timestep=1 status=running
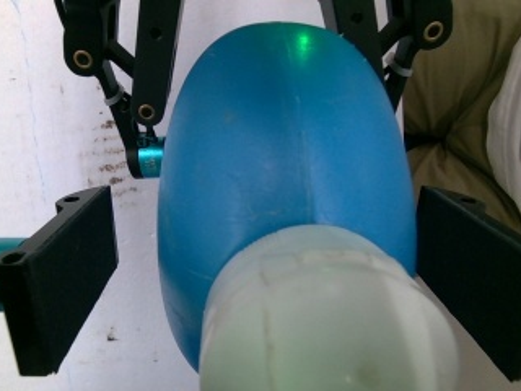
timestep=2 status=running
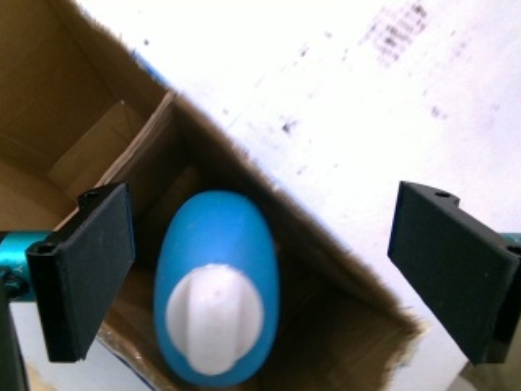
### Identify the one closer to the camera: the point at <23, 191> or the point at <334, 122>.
The point at <23, 191>

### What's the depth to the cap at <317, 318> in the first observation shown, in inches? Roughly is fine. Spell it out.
Two inches

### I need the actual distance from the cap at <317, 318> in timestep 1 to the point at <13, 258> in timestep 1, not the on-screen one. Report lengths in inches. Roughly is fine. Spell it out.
Two inches

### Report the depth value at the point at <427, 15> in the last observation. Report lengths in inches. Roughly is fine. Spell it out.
Fourteen inches

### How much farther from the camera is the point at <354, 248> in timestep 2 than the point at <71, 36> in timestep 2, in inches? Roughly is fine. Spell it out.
Five inches

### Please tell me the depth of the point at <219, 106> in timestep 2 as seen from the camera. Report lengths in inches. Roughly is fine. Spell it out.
Thirteen inches

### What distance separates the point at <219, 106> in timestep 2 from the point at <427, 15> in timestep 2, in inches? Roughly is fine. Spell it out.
Nine inches

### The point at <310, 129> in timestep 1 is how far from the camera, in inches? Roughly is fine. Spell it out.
Three inches

